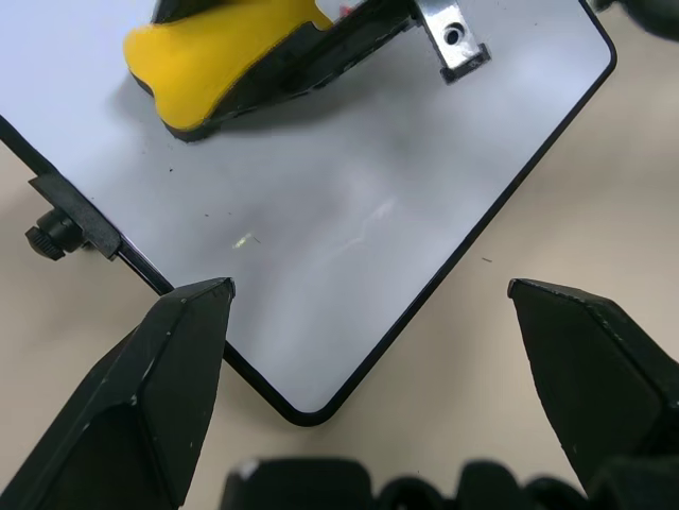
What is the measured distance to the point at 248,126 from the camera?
0.141 meters

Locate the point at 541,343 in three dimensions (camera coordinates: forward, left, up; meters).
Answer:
(0.091, -0.044, -0.019)

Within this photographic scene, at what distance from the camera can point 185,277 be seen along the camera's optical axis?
0.430 ft

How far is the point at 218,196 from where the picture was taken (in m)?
0.139

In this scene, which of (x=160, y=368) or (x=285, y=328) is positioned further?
(x=285, y=328)

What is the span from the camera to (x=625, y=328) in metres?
0.071

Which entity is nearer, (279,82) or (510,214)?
(279,82)

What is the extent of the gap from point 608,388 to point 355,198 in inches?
4.17

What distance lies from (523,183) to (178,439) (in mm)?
172

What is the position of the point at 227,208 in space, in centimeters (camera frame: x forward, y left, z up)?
(13.9, 3.7, 1.6)

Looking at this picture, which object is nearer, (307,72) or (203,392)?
(203,392)

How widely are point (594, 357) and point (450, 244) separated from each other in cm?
10.0

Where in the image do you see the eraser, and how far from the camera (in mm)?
(213,64), 127 mm

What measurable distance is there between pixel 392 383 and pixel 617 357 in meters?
0.091

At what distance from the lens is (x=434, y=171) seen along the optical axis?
0.562ft

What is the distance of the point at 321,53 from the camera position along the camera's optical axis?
120mm

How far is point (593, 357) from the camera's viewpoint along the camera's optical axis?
73mm

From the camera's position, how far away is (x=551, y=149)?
0.643 feet
